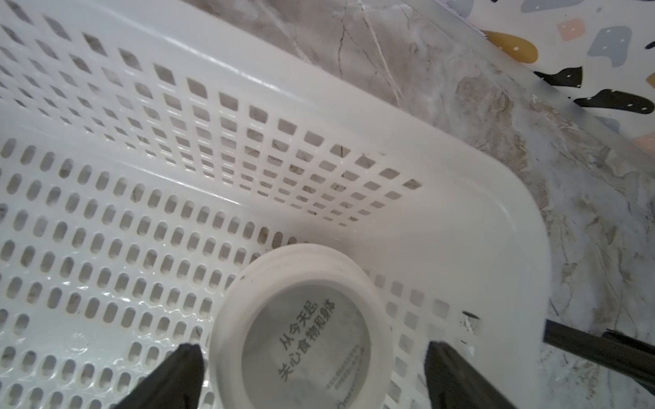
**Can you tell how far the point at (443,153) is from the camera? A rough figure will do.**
9 cm

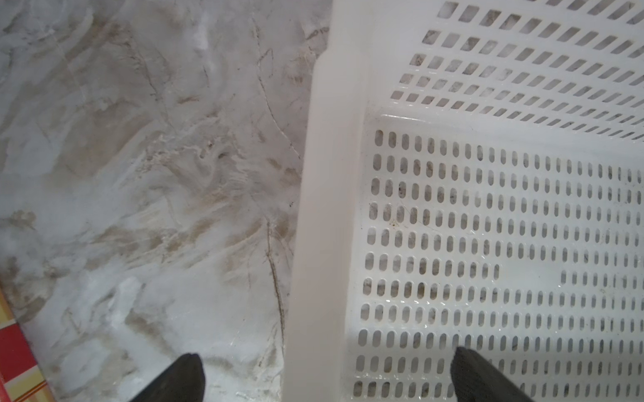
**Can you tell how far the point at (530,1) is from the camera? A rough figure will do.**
11 cm

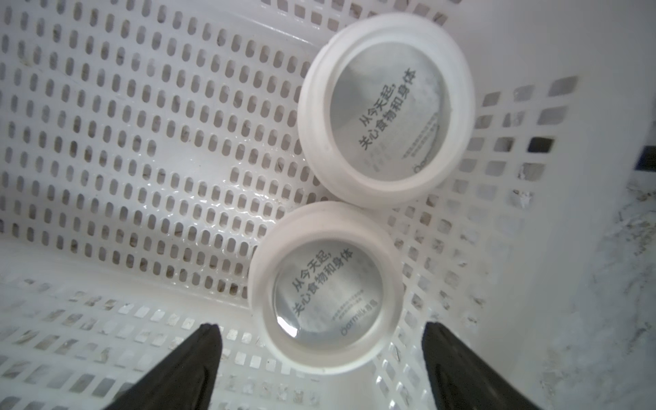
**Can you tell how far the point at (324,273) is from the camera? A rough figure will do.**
9 cm

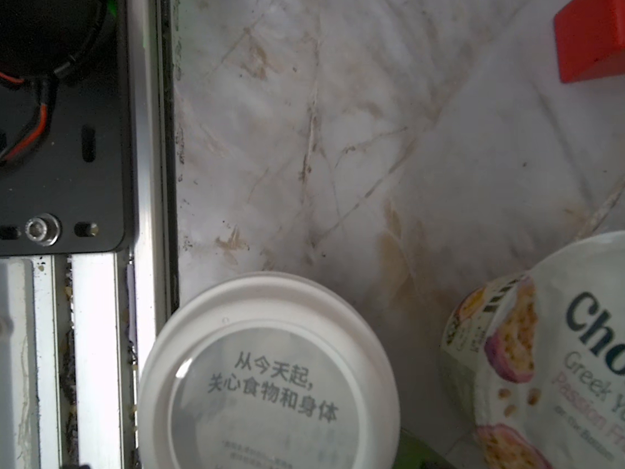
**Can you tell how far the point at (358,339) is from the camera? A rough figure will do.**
10 cm

